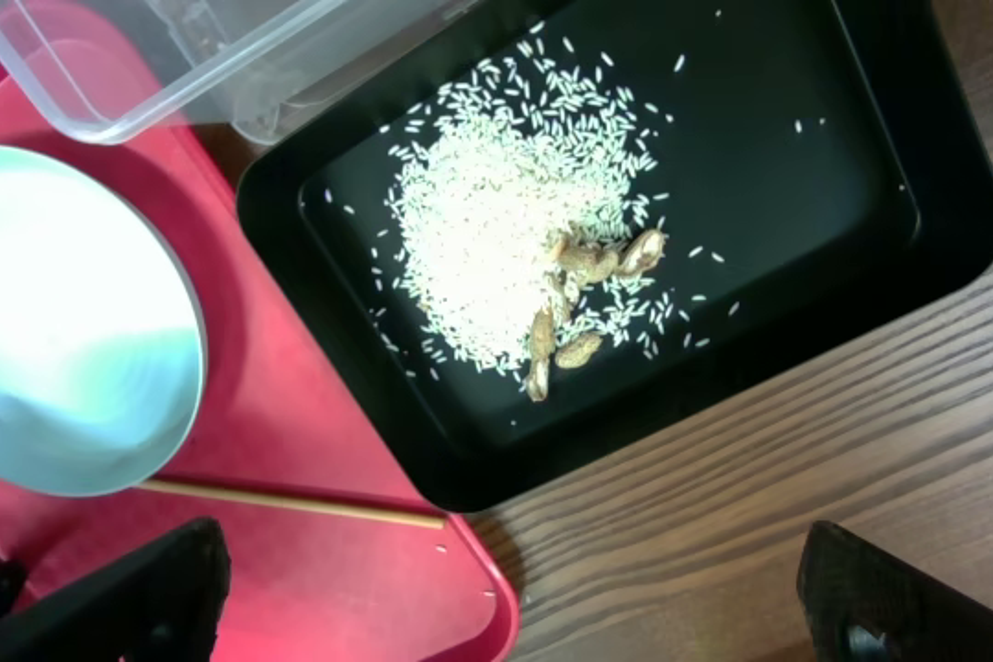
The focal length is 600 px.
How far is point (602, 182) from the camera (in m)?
0.27
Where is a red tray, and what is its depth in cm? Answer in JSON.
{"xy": [365, 591], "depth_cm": 35.4}
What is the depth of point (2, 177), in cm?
29.2
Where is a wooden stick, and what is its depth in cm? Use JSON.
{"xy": [320, 506], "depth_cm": 33.7}
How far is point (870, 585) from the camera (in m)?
0.08
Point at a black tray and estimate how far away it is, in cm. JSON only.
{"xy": [846, 210], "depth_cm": 26.5}
